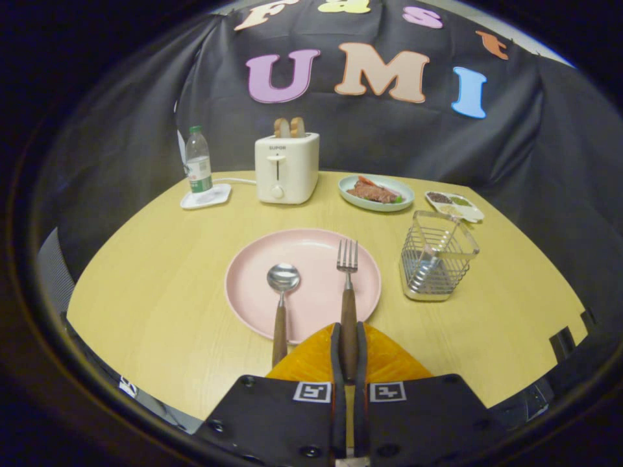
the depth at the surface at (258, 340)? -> 20.2 cm.
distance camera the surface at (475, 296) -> The surface at (475, 296) sits about 23.6 cm away.
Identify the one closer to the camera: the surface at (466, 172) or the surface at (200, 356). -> Going with the surface at (200, 356).
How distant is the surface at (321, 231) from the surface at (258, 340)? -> Around 20.4 cm.
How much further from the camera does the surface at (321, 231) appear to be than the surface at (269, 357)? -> 14.8 cm more distance.
